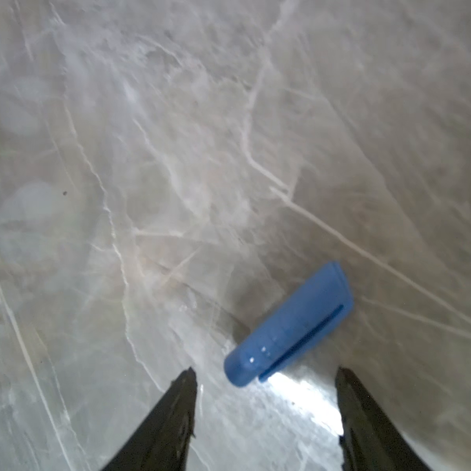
(1) Quick one: depth of the blue pen cap in inches? Number only.
Solution: 3.6
(2) Looking at the picture, what's the actual width of the blue pen cap in inches? Number only.
Solution: 0.7
(3) Compute the real length of the blue pen cap. Report lengths in inches. Number only.
Solution: 2.2
